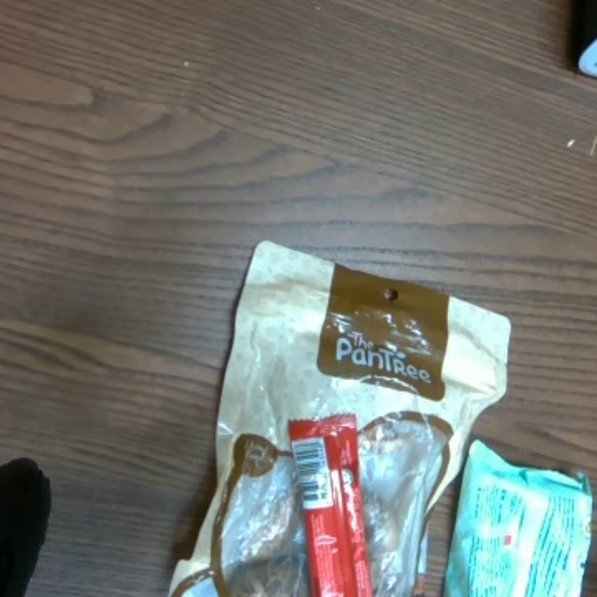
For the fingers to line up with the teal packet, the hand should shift 1.3 in to the right.
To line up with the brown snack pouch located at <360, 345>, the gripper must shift right.
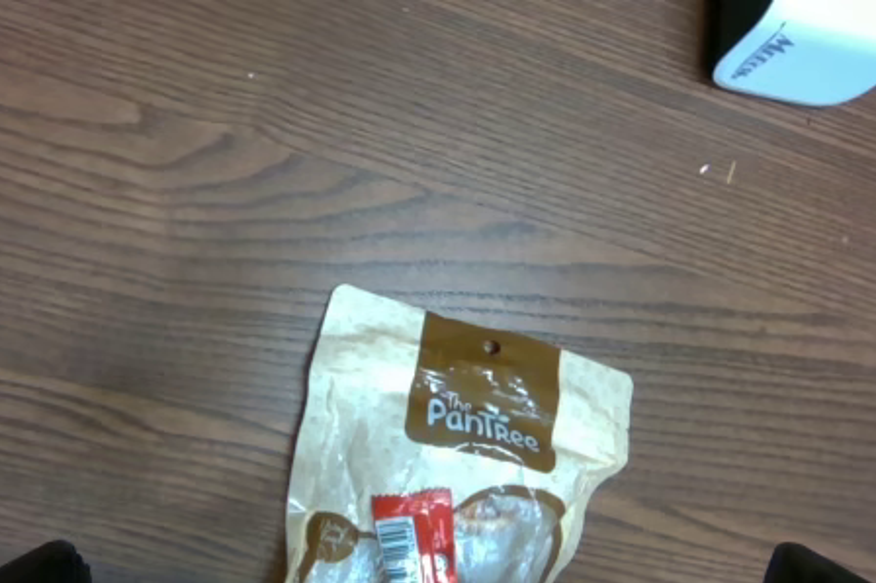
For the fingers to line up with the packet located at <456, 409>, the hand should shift 0.7 in to the right.
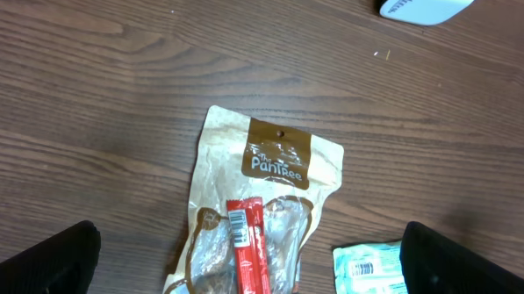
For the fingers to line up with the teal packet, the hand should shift 5.2 in to the right.
